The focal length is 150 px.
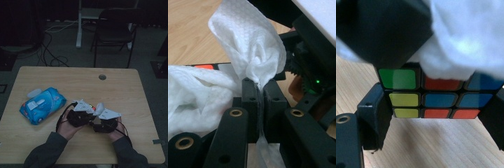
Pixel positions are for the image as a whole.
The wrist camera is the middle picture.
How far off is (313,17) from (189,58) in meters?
0.240

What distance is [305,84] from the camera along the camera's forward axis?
13.3 cm

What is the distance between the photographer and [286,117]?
0.232 ft

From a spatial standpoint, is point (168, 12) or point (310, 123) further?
point (168, 12)

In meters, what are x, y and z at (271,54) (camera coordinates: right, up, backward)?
(0.014, 0.022, -0.112)

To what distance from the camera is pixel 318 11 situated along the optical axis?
81 millimetres

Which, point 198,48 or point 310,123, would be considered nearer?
point 310,123

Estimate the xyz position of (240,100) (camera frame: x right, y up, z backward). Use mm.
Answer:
(-7, -10, -94)

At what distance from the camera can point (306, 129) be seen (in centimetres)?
6.2

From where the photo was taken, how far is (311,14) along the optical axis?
0.082m

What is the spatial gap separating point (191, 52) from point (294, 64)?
21.2 centimetres

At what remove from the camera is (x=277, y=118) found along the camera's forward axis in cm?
8.0

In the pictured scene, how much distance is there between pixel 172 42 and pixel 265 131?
281 mm

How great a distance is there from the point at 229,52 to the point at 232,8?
0.036 meters

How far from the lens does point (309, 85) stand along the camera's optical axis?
129mm

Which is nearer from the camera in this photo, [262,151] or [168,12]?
[262,151]

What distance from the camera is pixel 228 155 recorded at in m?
0.049
